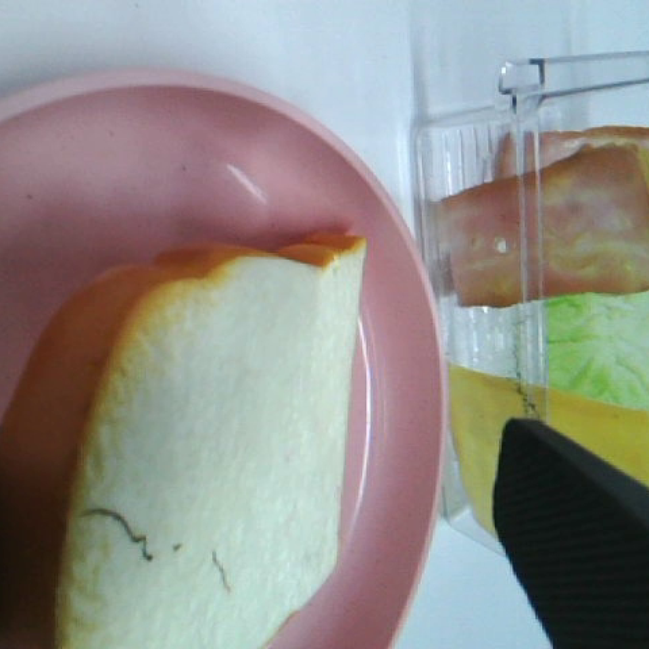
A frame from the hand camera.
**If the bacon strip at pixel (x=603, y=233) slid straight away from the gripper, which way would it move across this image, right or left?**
right

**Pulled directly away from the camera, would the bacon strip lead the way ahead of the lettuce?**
no

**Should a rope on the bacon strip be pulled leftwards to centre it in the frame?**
yes

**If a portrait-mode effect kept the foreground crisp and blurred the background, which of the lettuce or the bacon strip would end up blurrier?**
the lettuce

